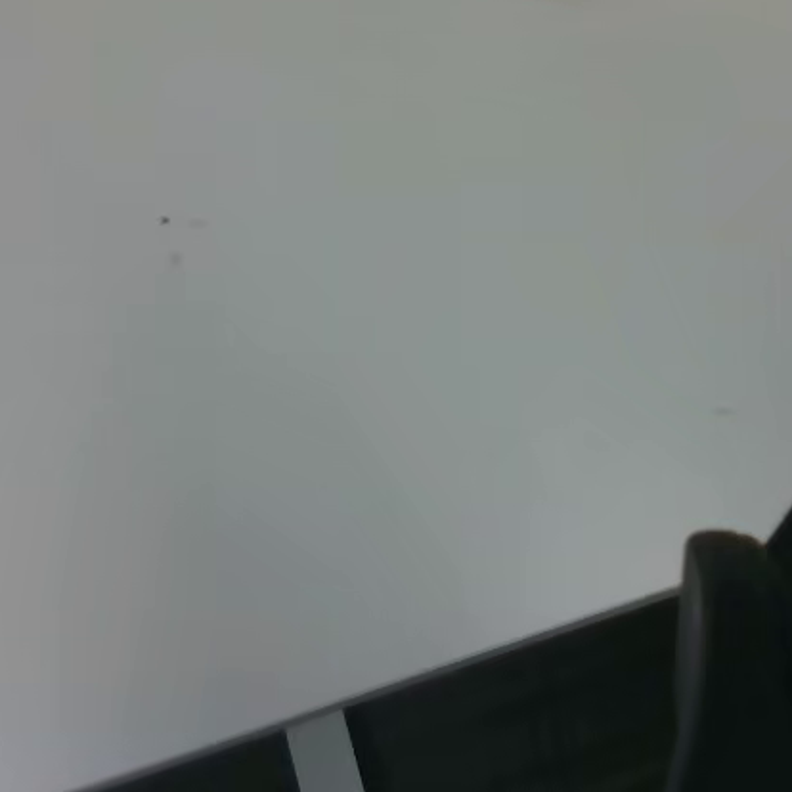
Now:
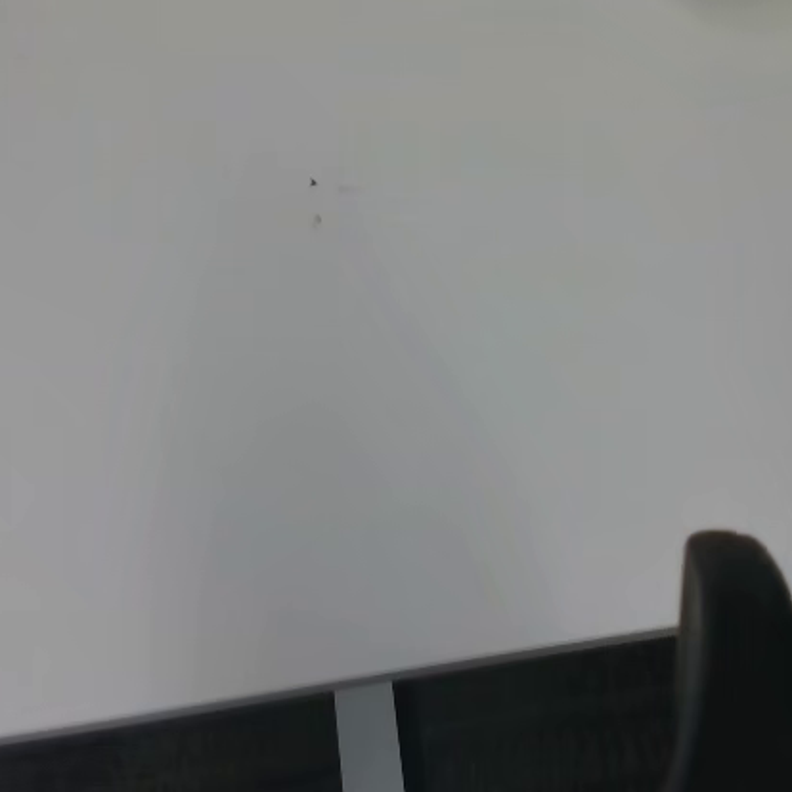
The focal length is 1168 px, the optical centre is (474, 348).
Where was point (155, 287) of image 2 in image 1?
[8, 358]
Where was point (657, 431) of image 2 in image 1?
[547, 421]
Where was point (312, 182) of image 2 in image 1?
[162, 220]
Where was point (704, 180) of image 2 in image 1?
[555, 162]
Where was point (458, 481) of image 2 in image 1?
[355, 505]
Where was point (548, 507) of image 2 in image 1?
[450, 517]
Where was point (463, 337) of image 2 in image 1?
[339, 358]
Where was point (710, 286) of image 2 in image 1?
[577, 267]
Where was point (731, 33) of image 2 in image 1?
[558, 11]
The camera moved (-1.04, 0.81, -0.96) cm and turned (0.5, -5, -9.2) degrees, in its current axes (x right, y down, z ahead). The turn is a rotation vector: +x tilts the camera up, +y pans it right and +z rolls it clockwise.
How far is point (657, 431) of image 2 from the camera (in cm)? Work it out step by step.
In image 1: (547, 421)
Lens distortion: small
Corrected for the turn = (547, 421) rotated by (-0.5, 5, 9.2) degrees = (636, 451)
Disparity in x = 636 - 657 = -21 px
Pixels from centre = 636 - 474 = 162 px
Depth = (focal length × move right - pixels from centre × move ahead) / disparity = (1168 × (-1.04) - 162 × (-0.96)) / (-21) = (-1214.72 - (-155.52)) / (-21) = -1059.2 / (-21) = 50.4 cm
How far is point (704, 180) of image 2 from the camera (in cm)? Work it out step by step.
In image 1: (555, 162)
Lens distortion: small
Corrected for the turn = (555, 162) rotated by (-0.5, 5, 9.2) degrees = (686, 194)
Disparity in x = 686 - 704 = -18 px
Pixels from centre = 686 - 474 = 212 px
Depth = (focal length × move right - pixels from centre × move ahead) / disparity = (1168 × (-1.04) - 212 × (-0.96)) / (-18) = (-1214.72 - (-203.52)) / (-18) = -1011.2 / (-18) = 56.2 cm
